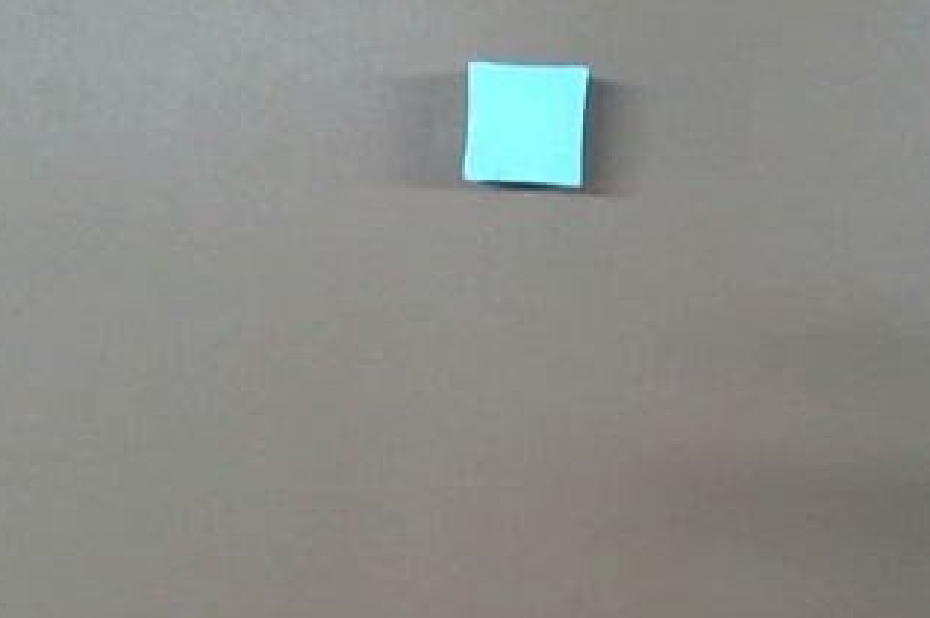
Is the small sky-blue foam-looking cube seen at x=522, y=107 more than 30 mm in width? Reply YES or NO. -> YES
